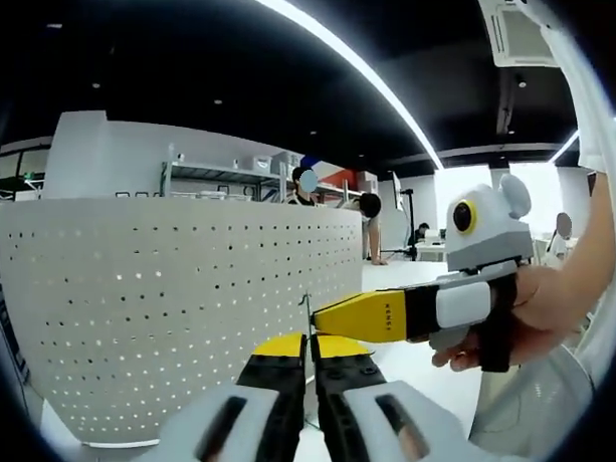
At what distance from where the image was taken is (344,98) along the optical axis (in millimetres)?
2505

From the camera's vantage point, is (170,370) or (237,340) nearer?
(170,370)

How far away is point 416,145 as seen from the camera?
399.2 cm

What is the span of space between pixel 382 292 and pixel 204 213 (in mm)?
232

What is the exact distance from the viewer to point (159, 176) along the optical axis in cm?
208.5

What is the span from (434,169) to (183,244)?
595.5 cm

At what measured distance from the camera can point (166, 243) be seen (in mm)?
211

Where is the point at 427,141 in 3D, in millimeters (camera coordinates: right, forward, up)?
(2187, 3195, 1649)

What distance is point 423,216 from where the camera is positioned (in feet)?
16.127

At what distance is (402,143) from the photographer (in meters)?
3.915

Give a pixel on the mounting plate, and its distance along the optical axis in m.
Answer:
(163, 309), 0.201 m

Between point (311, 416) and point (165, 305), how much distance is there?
30.5 centimetres

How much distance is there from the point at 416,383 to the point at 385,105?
335.6 cm

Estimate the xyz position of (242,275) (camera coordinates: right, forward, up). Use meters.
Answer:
(-0.093, 0.288, -0.063)

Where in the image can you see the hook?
[309,310]

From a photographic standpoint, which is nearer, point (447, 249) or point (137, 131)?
point (447, 249)

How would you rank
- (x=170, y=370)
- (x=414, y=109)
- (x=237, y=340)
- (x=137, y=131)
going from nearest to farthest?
(x=170, y=370)
(x=237, y=340)
(x=137, y=131)
(x=414, y=109)

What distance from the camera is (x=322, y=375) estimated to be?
0.070 m

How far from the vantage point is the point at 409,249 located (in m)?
2.116
